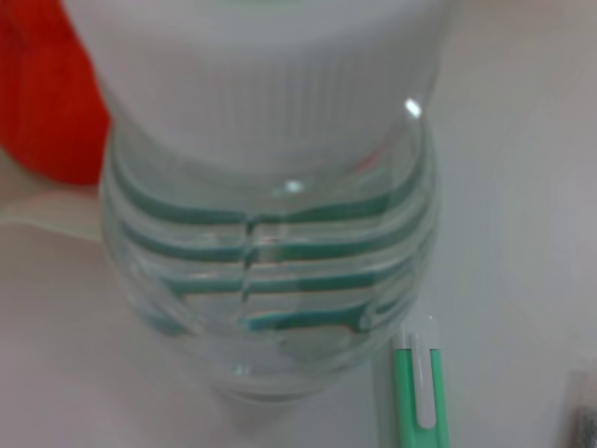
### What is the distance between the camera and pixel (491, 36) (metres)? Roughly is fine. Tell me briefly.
It's roughly 0.25 m from the lens.

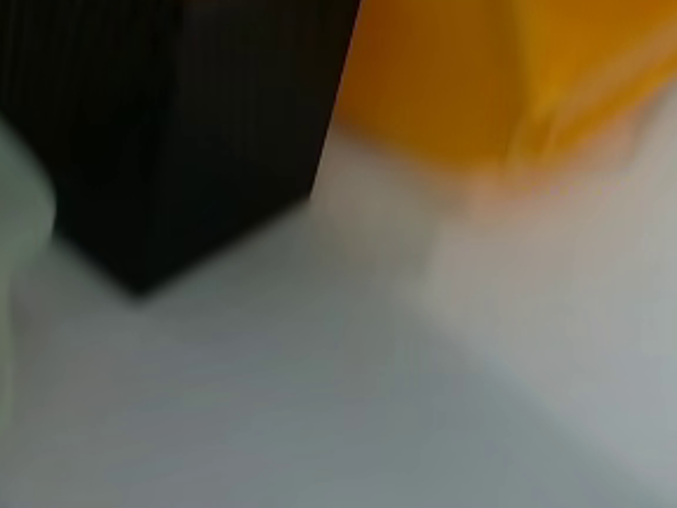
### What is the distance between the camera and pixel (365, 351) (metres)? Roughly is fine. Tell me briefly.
It's roughly 0.38 m from the lens.

